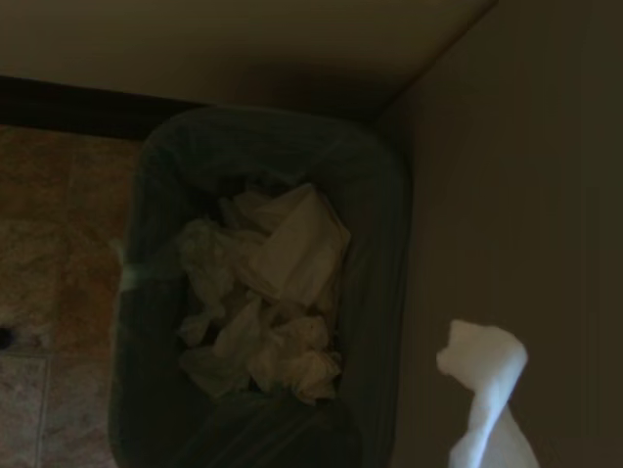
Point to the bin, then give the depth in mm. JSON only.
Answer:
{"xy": [379, 294], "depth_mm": 564}

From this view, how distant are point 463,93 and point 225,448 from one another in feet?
1.370

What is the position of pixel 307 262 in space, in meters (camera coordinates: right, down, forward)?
(-0.005, 0.036, 0.725)

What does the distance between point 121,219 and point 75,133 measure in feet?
0.494

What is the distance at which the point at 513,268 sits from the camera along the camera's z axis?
0.359m

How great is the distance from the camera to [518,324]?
348mm

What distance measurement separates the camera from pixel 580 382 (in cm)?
28.8

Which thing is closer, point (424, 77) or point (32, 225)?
point (424, 77)

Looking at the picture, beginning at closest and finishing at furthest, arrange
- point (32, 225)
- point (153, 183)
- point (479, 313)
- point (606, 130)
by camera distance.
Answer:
point (606, 130) < point (479, 313) < point (153, 183) < point (32, 225)

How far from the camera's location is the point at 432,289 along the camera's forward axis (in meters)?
0.481

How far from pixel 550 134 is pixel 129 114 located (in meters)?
0.677

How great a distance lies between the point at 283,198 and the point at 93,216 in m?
0.363

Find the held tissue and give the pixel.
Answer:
(482, 375)

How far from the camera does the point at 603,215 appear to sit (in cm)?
28.2

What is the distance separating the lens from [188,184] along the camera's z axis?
2.107 feet

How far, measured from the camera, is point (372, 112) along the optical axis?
2.323ft

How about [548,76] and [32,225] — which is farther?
[32,225]

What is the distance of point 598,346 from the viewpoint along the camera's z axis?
0.278m

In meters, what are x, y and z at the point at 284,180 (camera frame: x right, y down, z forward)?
(-0.032, -0.062, 0.681)
